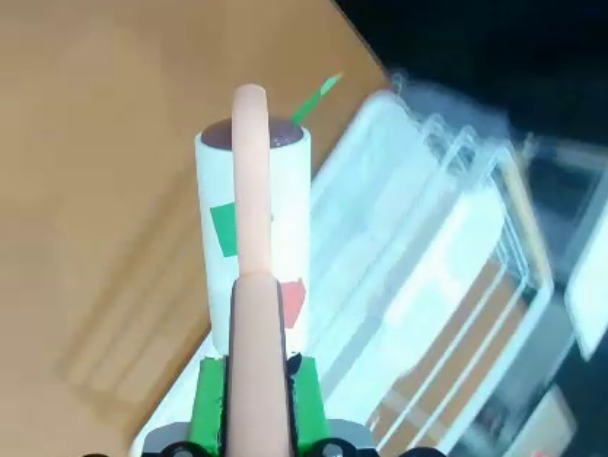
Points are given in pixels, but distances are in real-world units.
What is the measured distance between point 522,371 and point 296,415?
411.4cm

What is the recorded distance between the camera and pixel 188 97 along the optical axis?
37.1 centimetres

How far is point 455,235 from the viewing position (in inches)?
15.72

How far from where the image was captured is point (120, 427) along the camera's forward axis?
1.434 ft

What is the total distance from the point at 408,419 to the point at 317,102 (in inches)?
22.33

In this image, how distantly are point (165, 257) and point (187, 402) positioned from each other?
0.513 ft

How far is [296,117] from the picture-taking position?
44.2 cm

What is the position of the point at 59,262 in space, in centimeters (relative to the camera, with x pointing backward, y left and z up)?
(-34.9, 17.4, -2.3)

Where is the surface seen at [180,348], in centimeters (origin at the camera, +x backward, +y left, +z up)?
(-45.0, 10.9, -10.6)

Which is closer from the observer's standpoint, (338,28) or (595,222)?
(338,28)

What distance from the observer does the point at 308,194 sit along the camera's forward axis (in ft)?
0.67

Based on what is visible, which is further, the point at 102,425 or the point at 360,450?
the point at 102,425

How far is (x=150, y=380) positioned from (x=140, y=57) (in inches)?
10.83

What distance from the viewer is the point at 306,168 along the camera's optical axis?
7.87 inches

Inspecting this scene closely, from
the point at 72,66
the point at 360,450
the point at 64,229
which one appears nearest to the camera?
the point at 360,450

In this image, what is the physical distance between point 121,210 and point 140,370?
14.9cm

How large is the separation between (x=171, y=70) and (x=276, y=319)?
26.2 cm

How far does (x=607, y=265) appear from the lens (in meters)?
1.13

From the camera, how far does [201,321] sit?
45.5 cm

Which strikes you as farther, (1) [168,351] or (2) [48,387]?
(1) [168,351]

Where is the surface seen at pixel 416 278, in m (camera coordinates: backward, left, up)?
(-0.391, -0.085, -0.037)

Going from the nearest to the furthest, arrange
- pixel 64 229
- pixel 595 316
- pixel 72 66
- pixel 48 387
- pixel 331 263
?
pixel 72 66 → pixel 64 229 → pixel 48 387 → pixel 331 263 → pixel 595 316

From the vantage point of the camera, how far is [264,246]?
0.17 m
